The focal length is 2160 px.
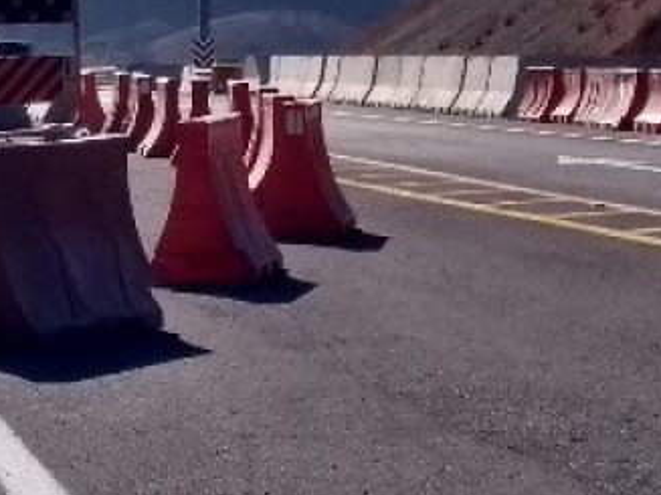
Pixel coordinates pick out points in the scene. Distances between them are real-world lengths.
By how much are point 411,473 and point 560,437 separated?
2.63 ft

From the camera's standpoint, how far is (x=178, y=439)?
27.5 ft

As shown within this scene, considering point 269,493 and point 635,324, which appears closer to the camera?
point 269,493

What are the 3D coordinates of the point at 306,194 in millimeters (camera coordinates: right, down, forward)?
(-176, -383, 15819)

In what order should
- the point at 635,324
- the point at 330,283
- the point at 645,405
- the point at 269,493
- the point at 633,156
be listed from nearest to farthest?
1. the point at 269,493
2. the point at 645,405
3. the point at 635,324
4. the point at 330,283
5. the point at 633,156

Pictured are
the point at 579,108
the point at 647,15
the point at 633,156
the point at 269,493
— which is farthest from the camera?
the point at 647,15

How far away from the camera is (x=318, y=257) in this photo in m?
14.6

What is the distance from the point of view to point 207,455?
803 centimetres

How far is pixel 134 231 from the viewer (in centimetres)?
1165

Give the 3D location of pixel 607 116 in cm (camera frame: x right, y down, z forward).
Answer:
(444, -210, 3450)

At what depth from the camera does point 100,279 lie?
37.0 ft

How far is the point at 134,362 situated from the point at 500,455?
116 inches

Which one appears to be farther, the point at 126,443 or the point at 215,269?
the point at 215,269

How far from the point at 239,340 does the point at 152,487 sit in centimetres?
344

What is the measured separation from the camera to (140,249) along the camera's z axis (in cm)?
1157

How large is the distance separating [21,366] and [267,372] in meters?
1.27

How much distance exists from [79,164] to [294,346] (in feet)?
5.40

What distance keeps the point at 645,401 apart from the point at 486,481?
1.61m

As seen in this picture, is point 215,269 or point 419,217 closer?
point 215,269

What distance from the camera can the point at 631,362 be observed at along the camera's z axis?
9.82m

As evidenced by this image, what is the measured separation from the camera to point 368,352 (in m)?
10.4

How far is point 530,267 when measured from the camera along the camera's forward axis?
13.6 m

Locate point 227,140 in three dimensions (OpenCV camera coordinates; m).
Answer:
(-0.64, -0.67, 13.51)
